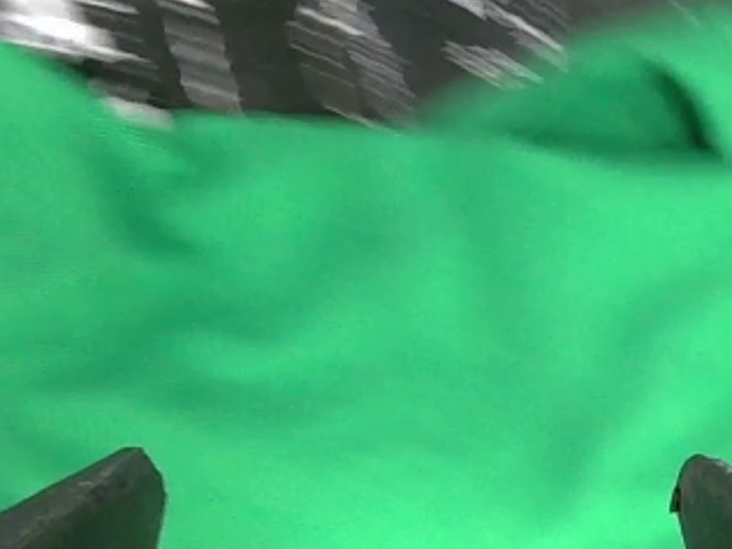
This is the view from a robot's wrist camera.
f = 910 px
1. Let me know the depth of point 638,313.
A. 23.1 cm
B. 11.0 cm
A. 23.1 cm
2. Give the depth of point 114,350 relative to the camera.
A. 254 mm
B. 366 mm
A. 254 mm
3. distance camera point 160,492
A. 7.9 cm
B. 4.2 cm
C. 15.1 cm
C. 15.1 cm
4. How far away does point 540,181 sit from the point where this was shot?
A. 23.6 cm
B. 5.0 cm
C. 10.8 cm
A. 23.6 cm
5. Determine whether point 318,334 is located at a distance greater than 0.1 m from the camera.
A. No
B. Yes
B. Yes
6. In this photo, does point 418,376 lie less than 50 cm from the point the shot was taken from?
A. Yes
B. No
A. Yes
